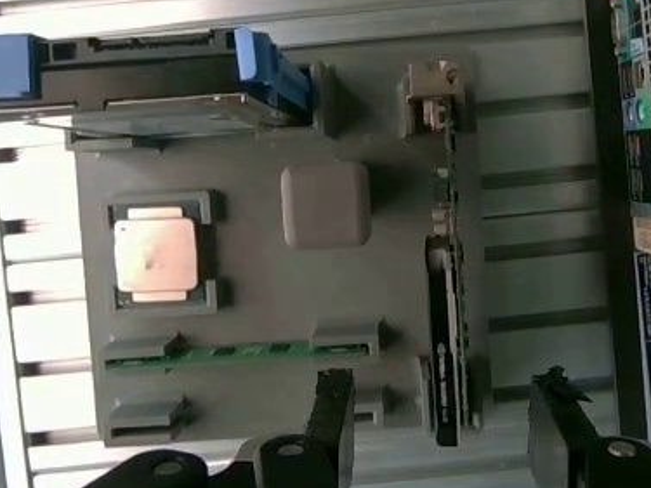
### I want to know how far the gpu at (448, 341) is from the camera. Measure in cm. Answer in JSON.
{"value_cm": 30.0}

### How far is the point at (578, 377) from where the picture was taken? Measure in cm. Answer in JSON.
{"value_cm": 37.2}

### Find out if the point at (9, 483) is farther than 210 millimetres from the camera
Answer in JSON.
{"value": true}

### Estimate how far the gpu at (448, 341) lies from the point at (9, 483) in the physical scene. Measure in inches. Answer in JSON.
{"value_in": 10.8}

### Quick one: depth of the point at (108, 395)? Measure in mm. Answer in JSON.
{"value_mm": 397}

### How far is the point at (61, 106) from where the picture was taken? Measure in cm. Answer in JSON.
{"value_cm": 23.0}

